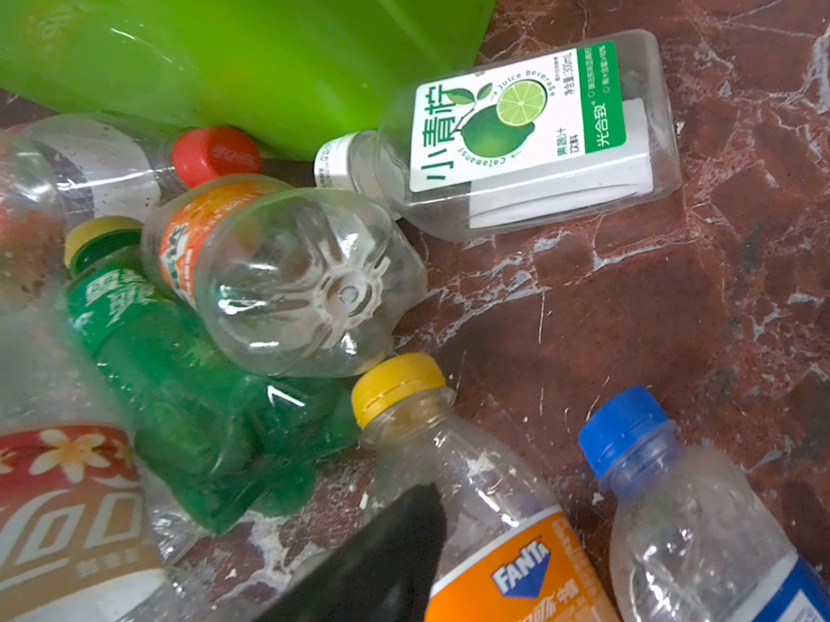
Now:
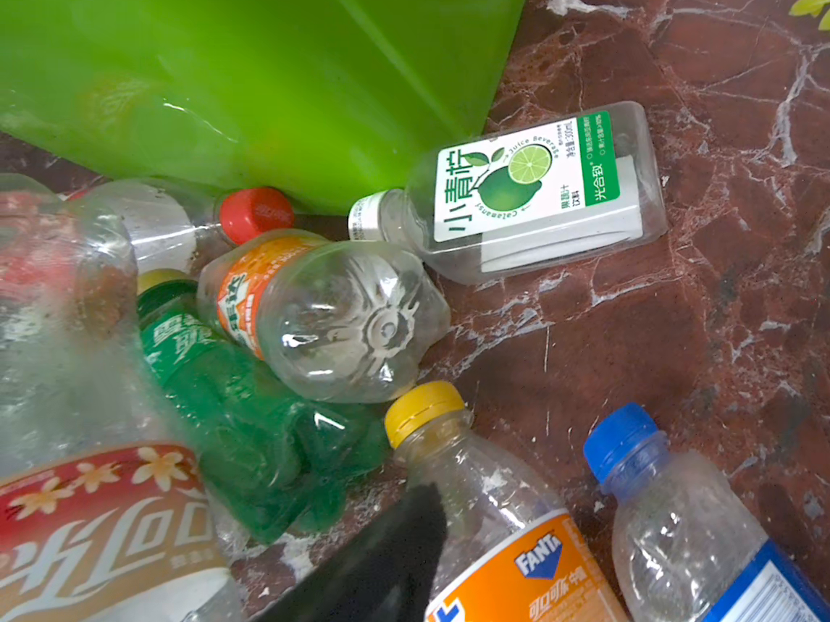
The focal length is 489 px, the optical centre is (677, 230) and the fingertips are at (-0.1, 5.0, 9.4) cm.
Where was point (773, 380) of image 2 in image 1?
[801, 362]
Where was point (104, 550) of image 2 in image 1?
out of view
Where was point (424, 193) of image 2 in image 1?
[401, 135]
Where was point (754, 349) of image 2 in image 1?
[780, 325]
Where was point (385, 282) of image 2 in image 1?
[343, 238]
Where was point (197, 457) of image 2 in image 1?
[129, 437]
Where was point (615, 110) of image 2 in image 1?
[622, 40]
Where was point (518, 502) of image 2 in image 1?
[506, 490]
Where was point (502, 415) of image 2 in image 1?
[490, 391]
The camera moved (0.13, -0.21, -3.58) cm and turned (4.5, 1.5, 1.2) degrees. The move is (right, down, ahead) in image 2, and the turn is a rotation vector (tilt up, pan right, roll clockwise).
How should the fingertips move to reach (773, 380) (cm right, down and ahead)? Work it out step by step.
Same point in image 1: (801, 362)
Lens distortion: small
Corrected for the turn = (801, 362) rotated by (-4.5, -1.5, -1.2) degrees = (794, 401)
Shift in x = 794 - 773 = 21 px
Pixels from centre = 794 - 677 = 117 px
Depth = (focal length · move right - pixels from centre · move ahead) / shift = (489 · 0.13 - 117 · (-3.58)) / 21 = (63.57 - (-418.86)) / 21 = 482.43 / 21 = 23.0 cm
Right of the camera ≈ 4.5 cm
Down from the camera ≈ 6.6 cm
From the fingertips = (right, down, depth) - fingertips = (4.5, 6.6, 23.0) - (-0.1, 5.0, 9.4) = (4.6, 1.6, 13.6) cm
Between the fingers? no
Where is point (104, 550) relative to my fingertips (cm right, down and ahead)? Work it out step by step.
Same point in image 1: out of view, so can't triangulate
Estimated depth ≈ 14.0 cm
Right of the camera ≈ -16.5 cm
Down from the camera ≈ 8.6 cm
From the fingertips = (right, down, depth) - fingertips = (-16.5, 8.6, 14.0) - (-0.1, 5.0, 9.4) = (-16.4, 3.6, 4.6) cm
Between the fingers? no
